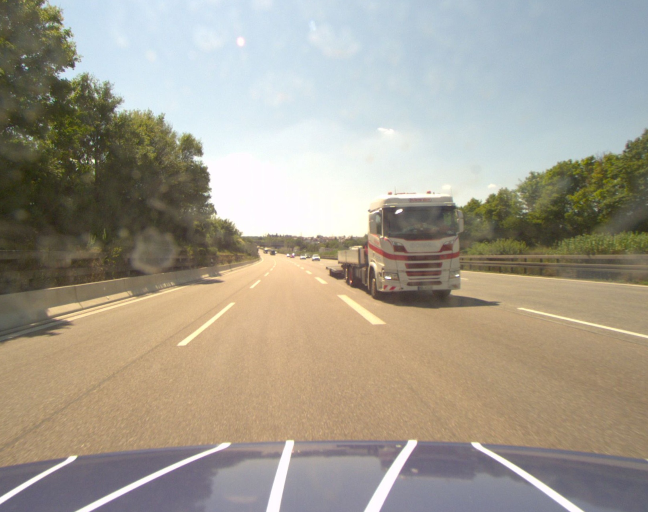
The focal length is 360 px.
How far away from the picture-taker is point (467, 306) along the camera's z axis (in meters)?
11.2

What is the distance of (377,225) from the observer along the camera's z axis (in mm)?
15593

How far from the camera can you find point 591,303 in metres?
11.3

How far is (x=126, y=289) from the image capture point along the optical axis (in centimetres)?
1439

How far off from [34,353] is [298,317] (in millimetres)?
5792

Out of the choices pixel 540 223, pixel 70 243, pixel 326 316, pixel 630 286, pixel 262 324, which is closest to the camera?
pixel 262 324

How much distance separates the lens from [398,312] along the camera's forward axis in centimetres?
1041

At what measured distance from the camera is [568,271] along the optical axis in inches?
751

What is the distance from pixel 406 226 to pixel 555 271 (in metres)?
10.4

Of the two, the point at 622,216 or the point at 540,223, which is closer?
the point at 622,216

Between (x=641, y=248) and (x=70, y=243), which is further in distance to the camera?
(x=641, y=248)

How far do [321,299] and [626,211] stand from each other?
52.3 metres

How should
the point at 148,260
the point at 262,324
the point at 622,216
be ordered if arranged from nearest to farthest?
the point at 262,324 → the point at 148,260 → the point at 622,216

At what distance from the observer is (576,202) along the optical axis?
50.4 meters

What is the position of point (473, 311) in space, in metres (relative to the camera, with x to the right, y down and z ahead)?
(3.93, 1.50, 10.15)

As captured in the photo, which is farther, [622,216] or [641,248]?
[622,216]

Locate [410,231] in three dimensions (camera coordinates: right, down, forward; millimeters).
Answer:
(3314, -979, 14912)

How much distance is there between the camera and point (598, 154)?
172 ft

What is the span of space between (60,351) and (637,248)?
70.5 ft

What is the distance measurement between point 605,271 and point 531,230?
1998 inches

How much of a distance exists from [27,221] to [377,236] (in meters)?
13.7

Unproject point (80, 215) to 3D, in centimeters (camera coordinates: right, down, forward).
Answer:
(-1148, -192, 1592)

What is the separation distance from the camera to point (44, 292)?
10.8m
